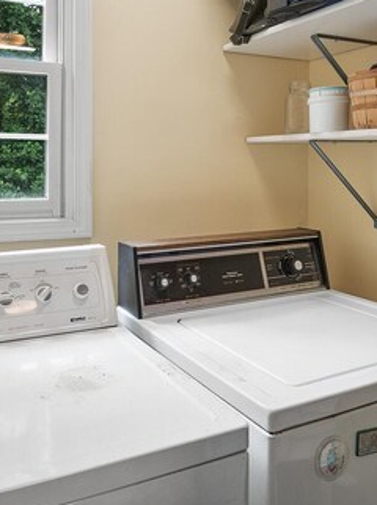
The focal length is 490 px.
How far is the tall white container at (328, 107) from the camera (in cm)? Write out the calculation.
Edges: (328, 85), (328, 132)
Actual span ~ 14.9 cm
Span in the image = 132 - 85 = 47 px
Distance from the camera = focal length * actual span / span in the image = 490 * 14.9 / 47 = 155.3 cm
